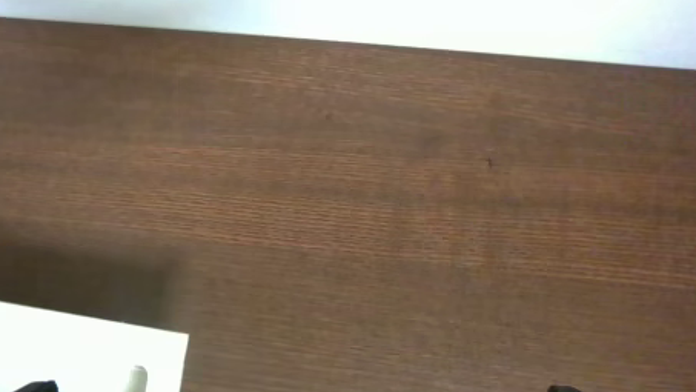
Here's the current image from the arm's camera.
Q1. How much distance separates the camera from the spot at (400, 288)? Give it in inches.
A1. Roughly 12.5 in.

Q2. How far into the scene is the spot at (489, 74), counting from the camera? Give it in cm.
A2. Roughly 35.7 cm from the viewpoint.

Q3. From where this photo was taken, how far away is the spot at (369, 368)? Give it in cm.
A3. Roughly 30.4 cm from the viewpoint.

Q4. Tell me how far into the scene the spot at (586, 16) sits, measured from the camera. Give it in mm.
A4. Its depth is about 317 mm.

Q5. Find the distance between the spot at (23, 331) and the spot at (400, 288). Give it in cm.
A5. About 22.1 cm, straight-line.

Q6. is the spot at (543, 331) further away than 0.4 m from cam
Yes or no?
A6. No.

